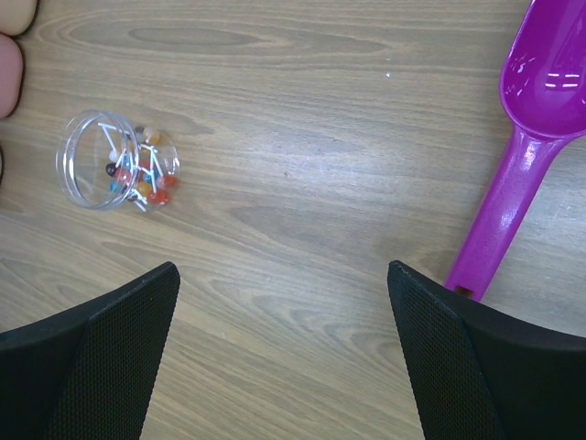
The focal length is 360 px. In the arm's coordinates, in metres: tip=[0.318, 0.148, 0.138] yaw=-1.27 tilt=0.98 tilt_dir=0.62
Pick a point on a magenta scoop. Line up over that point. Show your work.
Magenta scoop: pixel (542, 78)
Going straight down, the gripper lands at: (360, 254)
Gap right in the image: about 0.112 m
Gap up in the image: about 0.100 m
Image right, in the arm's axes = (cos(yaw), sin(yaw)) = (cos(-1.27), sin(-1.27)) = (0.296, -0.955)
Image up, in the arm's axes = (-sin(yaw), cos(yaw)) = (0.955, 0.296)
Move = gap right * image right + gap up * image up = 0.112 * (0.296, -0.955) + 0.100 * (0.955, 0.296) = (0.129, -0.077) m
New position = tip + move = (0.318, 0.148) + (0.129, -0.077) = (0.447, 0.071) m
Distance to move = sqrt(0.129^2 + (-0.077)^2) = 0.150 m
Lined up before the move (within 0.02 m)? 0.150 >= 0.02, so no
